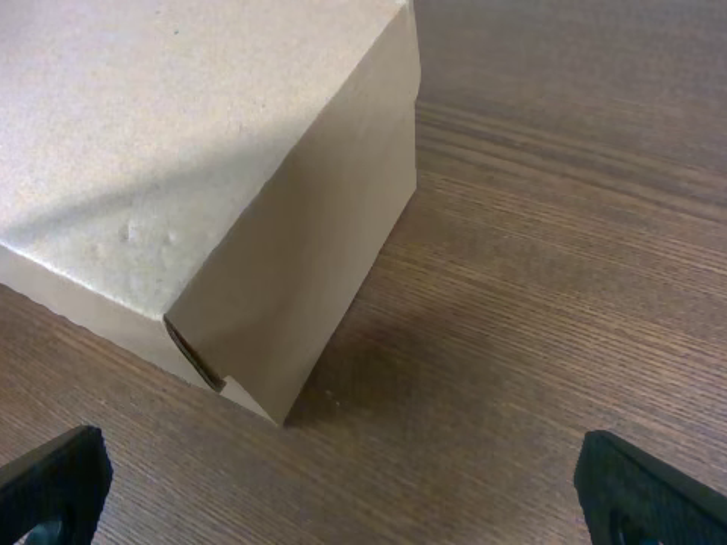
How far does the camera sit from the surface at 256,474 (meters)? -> 0.184 meters.
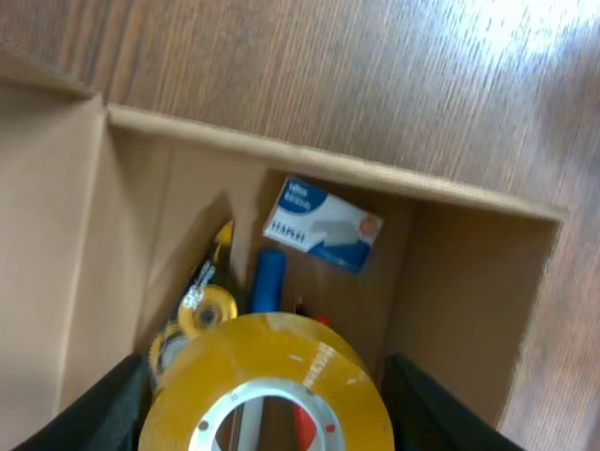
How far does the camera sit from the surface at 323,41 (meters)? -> 0.205 meters.
